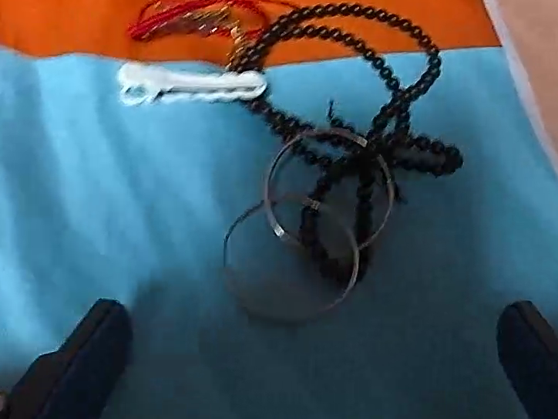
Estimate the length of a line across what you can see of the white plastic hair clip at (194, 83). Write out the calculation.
Real size ≈ 5.9 cm
Edges: (118, 83), (267, 83)
Size in pixels = 267 - 118 = 149 px
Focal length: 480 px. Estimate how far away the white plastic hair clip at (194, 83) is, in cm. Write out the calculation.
Depth = focal length * real size / size in pixels = 480 * 5.9 / 149 = 19.0 cm
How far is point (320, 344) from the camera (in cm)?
13.7
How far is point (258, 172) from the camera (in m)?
0.168
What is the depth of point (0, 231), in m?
0.122
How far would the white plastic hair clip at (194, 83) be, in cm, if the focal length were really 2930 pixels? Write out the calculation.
Depth = focal length * real size / size in pixels = 2930 * 5.9 / 149 = 116.0 cm
